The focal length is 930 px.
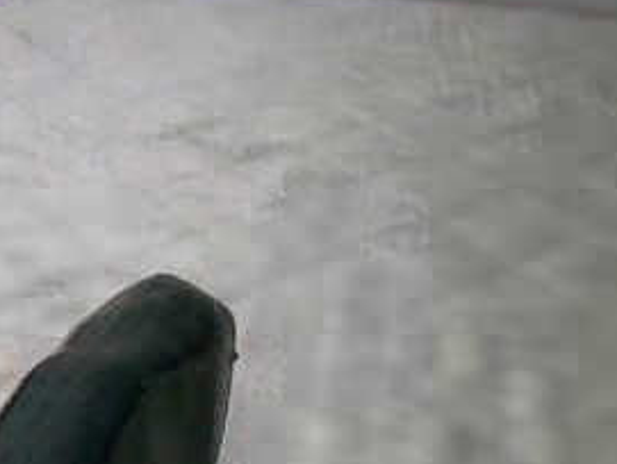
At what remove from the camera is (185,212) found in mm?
853

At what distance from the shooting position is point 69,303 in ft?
2.41

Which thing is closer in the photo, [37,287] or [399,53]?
[37,287]

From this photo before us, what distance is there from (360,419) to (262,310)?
0.14 m

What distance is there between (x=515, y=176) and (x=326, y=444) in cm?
43.2

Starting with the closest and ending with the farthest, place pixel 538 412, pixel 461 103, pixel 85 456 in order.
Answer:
pixel 85 456, pixel 538 412, pixel 461 103

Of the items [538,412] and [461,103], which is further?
[461,103]

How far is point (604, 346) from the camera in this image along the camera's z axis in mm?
705

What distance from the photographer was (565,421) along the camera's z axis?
0.63 metres

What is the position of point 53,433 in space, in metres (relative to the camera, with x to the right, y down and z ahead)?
(-0.018, 0.015, 0.069)

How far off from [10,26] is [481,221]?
0.68m

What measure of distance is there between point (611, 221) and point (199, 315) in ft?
2.73

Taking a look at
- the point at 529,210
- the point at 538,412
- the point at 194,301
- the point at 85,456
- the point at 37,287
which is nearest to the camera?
the point at 85,456

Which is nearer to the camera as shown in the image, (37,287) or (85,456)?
(85,456)

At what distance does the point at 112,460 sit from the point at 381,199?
82.2cm

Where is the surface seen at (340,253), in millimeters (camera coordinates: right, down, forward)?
(29, 19, 805)

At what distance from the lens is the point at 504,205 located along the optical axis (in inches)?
34.89

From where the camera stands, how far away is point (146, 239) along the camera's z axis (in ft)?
2.67

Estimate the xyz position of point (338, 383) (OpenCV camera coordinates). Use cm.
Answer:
(2.2, 10.9, 66.0)

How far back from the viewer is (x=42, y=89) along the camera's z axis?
3.486 feet

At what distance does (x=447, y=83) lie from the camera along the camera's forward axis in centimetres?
114.1

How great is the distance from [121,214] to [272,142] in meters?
0.20

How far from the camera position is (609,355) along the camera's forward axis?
69.4 cm
